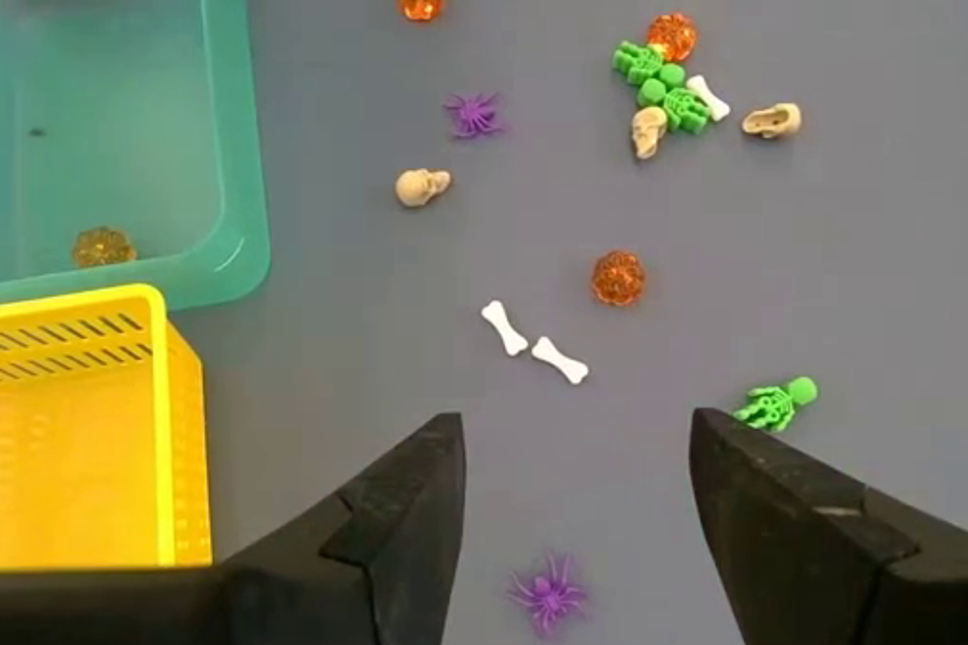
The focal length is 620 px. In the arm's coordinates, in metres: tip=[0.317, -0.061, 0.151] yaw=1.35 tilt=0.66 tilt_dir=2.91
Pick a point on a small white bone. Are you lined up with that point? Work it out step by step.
Small white bone: at (492, 312)
Going straight down, the gripper lands at: (534, 499)
Error right in the image ≈ -0.018 m
Error up in the image ≈ 0.079 m
Image right, in the arm's axes = (cos(yaw), sin(yaw)) = (cos(1.35), sin(1.35)) = (0.219, 0.976)
Image up, in the arm's axes = (-sin(yaw), cos(yaw)) = (-0.976, 0.219)
Move = error right × image right + error up × image up = -0.018 × (0.219, 0.976) + 0.079 × (-0.976, 0.219) = (-0.081, 0.000) m
New position = tip + move = (0.317, -0.061) + (-0.081, 0.000) = (0.236, -0.061) m
Length of the move = √((-0.081)² + 0.000²) = 0.081 m
Lined up (within 0.02 m)? 0.081 ≥ 0.02, so no
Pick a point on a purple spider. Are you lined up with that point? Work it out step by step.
Purple spider: at (548, 596)
Going straight down, the gripper lands at: (534, 499)
Error right in the image ≈ 0.005 m
Error up in the image ≈ -0.038 m
Image right, in the arm's axes = (cos(yaw), sin(yaw)) = (cos(1.35), sin(1.35)) = (0.219, 0.976)
Image up, in the arm's axes = (-sin(yaw), cos(yaw)) = (-0.976, 0.219)
Move = error right × image right + error up × image up = 0.005 × (0.219, 0.976) + (-0.038) × (-0.976, 0.219) = (0.038, -0.003) m
New position = tip + move = (0.317, -0.061) + (0.038, -0.003) = (0.355, -0.064) m
Length of the move = √(0.038² + (-0.003)²) = 0.038 m
Lined up (within 0.02 m)? 0.038 ≥ 0.02, so no
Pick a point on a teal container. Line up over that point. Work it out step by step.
Teal container: at (81, 108)
Going straight down, the gripper lands at: (534, 499)
Error right in the image ≈ -0.218 m
Error up in the image ≈ 0.182 m
Image right, in the arm's axes = (cos(yaw), sin(yaw)) = (cos(1.35), sin(1.35)) = (0.219, 0.976)
Image up, in the arm's axes = (-sin(yaw), cos(yaw)) = (-0.976, 0.219)
Move = error right × image right + error up × image up = -0.218 × (0.219, 0.976) + 0.182 × (-0.976, 0.219) = (-0.225, -0.173) m
New position = tip + move = (0.317, -0.061) + (-0.225, -0.173) = (0.092, -0.234) m
Length of the move = √((-0.225)² + (-0.173)²) = 0.284 m
Already lined up (within 0.02 m)? 0.284 ≥ 0.02, so no
